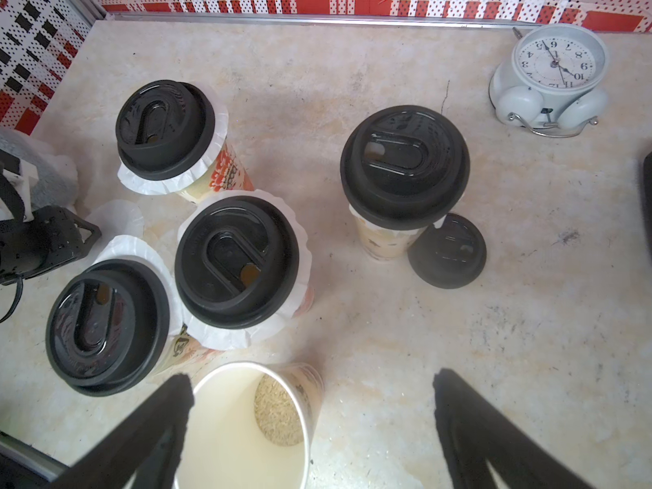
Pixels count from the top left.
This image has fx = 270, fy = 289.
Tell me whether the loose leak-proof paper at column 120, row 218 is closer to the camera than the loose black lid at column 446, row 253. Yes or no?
No
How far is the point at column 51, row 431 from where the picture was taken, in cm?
34.2 cm
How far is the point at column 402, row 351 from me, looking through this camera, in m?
0.330 m
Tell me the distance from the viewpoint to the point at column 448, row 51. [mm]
445 mm
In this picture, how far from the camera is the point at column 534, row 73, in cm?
36.7 cm
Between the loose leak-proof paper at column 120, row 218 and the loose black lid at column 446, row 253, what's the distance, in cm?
48.7 cm
